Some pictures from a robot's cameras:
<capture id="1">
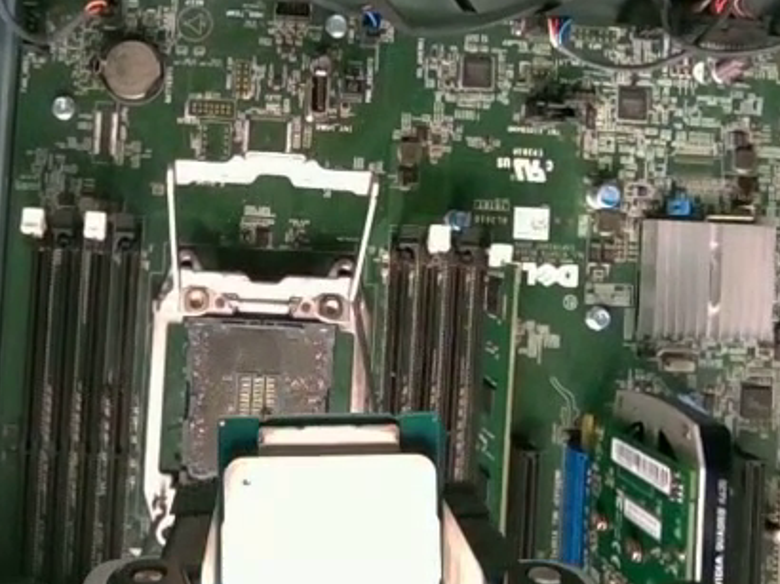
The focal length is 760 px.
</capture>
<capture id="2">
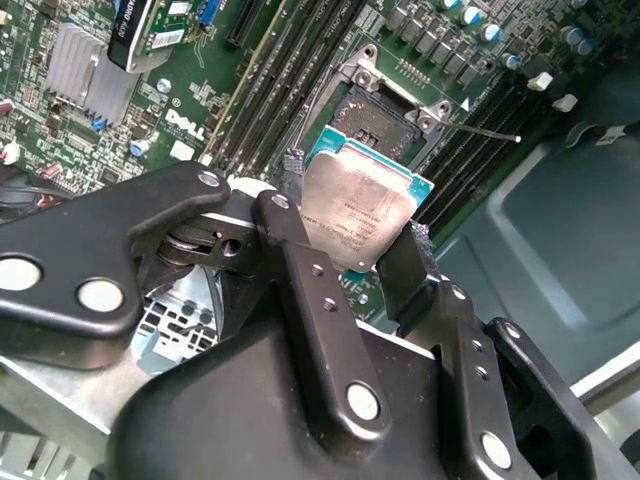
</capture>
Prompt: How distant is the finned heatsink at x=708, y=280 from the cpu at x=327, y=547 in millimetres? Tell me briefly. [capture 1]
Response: The 3D distance between the cpu at x=327, y=547 and the finned heatsink at x=708, y=280 comes to 186mm.

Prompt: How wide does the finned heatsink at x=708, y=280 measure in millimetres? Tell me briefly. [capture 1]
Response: The physical width of the finned heatsink at x=708, y=280 comes out to 46mm.

